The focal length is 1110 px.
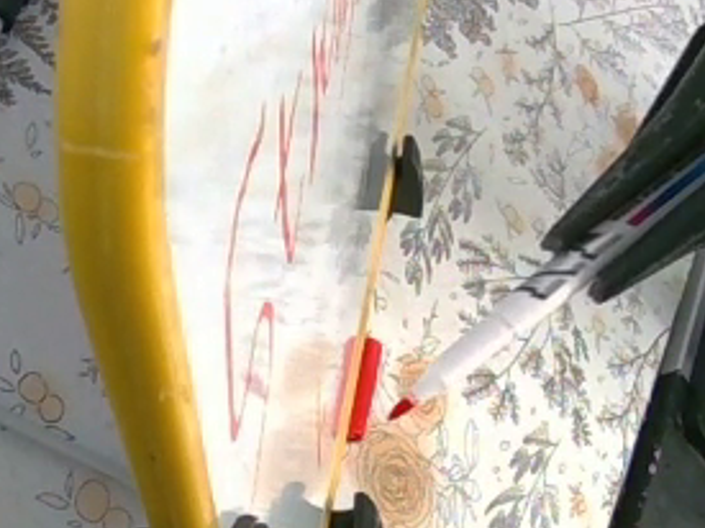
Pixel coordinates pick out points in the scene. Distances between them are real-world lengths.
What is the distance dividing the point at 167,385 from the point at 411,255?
1.196 ft

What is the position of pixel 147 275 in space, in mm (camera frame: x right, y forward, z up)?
(-16, 84, -1)

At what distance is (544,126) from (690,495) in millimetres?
190

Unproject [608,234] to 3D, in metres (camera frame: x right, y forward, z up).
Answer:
(0.059, 0.268, 0.006)

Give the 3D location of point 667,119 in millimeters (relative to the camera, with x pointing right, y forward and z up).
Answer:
(69, 259, 31)

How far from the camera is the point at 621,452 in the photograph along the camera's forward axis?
1.675 ft

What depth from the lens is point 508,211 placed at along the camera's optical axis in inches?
20.28

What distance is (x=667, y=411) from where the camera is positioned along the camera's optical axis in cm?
54.2

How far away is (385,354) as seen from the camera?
16.51 inches

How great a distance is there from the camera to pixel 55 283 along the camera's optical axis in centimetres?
32.4

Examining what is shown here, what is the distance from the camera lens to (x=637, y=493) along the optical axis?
506 millimetres

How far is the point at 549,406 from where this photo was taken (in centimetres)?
48.2

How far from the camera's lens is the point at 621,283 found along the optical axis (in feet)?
0.882

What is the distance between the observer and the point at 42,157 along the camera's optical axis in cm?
33.8
